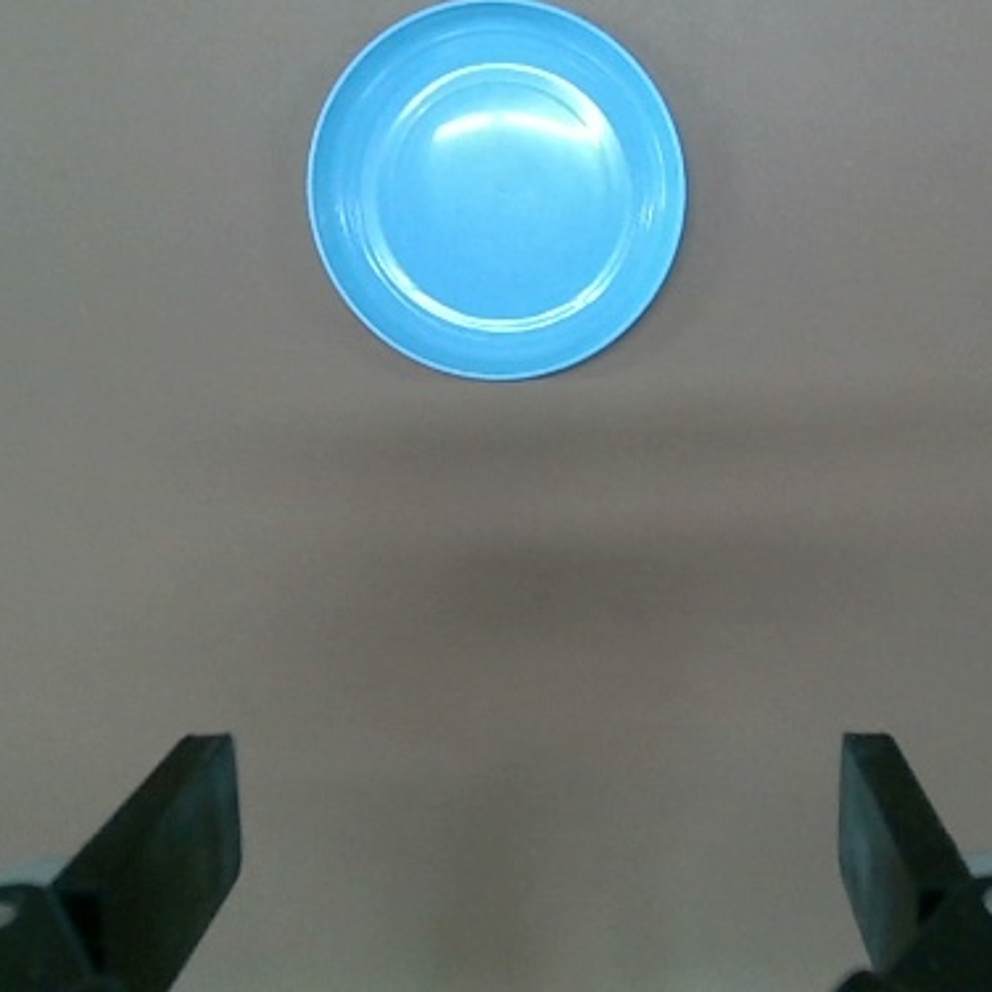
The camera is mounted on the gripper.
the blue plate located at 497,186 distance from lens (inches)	21.7
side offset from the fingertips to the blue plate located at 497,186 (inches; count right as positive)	-1.9
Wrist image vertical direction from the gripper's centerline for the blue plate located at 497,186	up
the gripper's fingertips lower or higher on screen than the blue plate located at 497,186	lower
